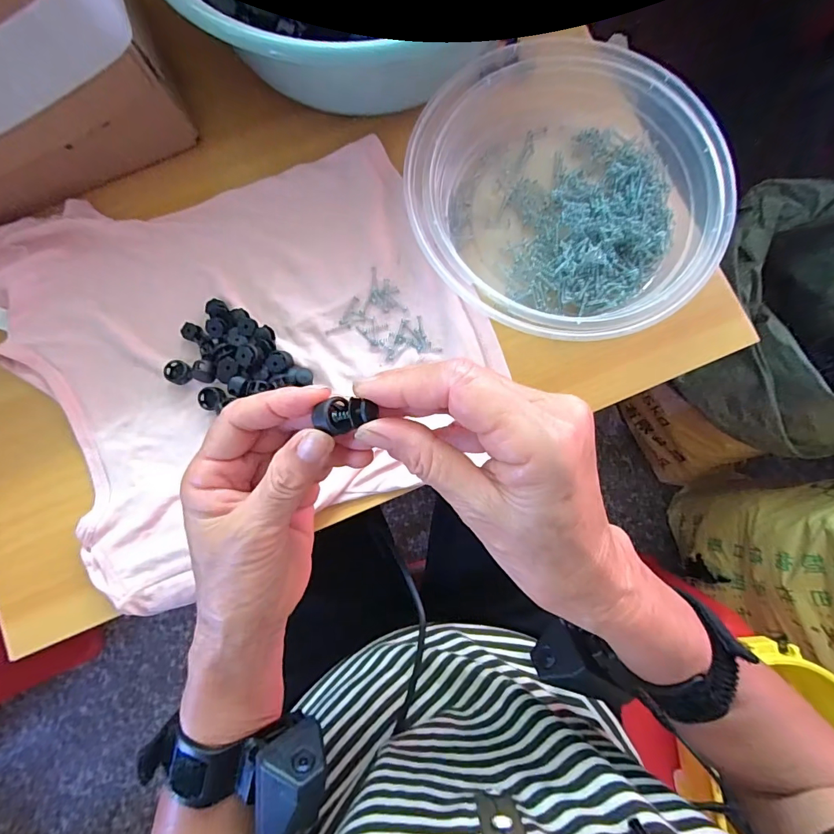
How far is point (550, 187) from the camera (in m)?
0.30
